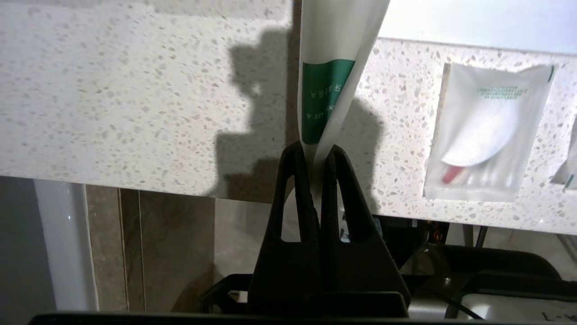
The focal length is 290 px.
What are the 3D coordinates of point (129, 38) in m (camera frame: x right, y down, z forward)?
(-0.110, -0.088, 0.204)

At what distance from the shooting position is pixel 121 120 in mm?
221

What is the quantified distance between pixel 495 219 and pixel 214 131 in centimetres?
22.4

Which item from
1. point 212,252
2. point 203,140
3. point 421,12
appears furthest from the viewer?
point 212,252

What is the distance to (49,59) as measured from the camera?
0.21 m

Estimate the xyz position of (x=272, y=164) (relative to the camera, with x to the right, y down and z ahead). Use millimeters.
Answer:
(-12, -1, 223)

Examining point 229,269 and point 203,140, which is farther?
point 229,269

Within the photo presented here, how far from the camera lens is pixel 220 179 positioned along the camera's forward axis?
229mm

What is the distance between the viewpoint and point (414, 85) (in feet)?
0.66

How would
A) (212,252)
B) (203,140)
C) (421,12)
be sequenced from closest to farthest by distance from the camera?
(421,12) → (203,140) → (212,252)

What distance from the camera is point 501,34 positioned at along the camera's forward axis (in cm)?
18.8

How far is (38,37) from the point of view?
207mm

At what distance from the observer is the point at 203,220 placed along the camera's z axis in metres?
1.06

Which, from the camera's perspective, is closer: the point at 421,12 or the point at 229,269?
the point at 421,12

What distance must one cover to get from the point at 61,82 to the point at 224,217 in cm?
106.4

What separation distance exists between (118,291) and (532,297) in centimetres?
67.4

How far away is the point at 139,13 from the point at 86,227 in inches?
19.12

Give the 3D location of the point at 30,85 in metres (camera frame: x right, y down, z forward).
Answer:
(-0.190, -0.060, 0.217)

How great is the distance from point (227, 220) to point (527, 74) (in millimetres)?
1168

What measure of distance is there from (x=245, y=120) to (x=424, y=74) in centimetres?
12.7

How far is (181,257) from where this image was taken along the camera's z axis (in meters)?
0.89

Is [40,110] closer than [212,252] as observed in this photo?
Yes

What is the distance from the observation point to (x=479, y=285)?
0.36 meters
